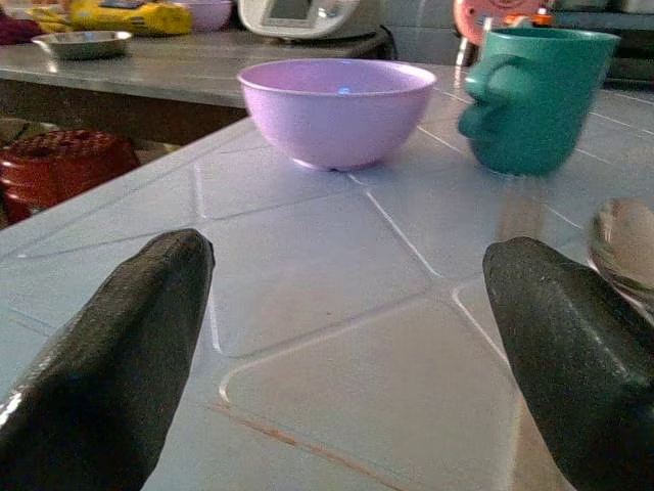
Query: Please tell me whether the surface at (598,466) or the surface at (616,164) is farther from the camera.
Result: the surface at (616,164)
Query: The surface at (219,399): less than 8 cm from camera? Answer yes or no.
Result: no
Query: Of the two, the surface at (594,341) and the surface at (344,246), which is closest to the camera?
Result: the surface at (594,341)
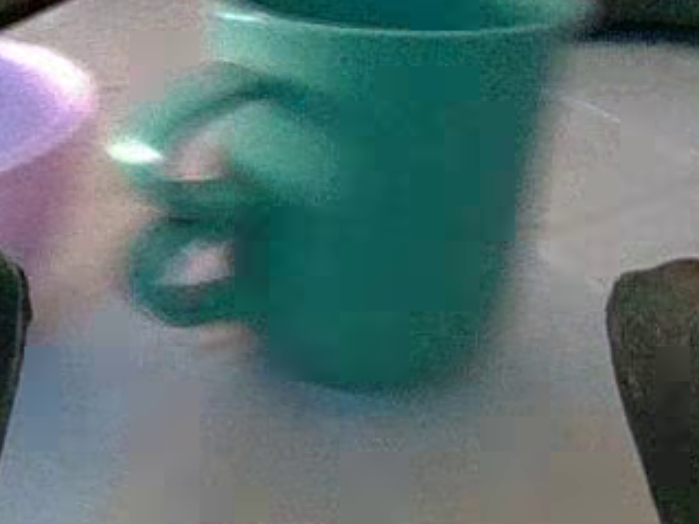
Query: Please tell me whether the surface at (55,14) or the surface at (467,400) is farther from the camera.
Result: the surface at (55,14)
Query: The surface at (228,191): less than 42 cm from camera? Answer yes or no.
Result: yes
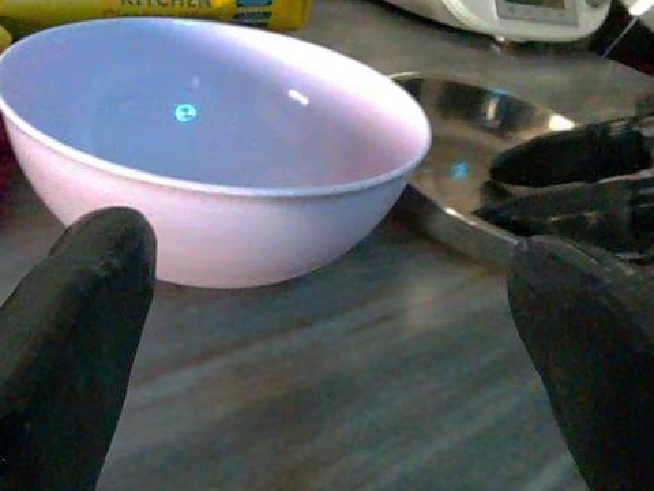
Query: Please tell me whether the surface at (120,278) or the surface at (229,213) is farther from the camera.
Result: the surface at (229,213)
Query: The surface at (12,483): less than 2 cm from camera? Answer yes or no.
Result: no
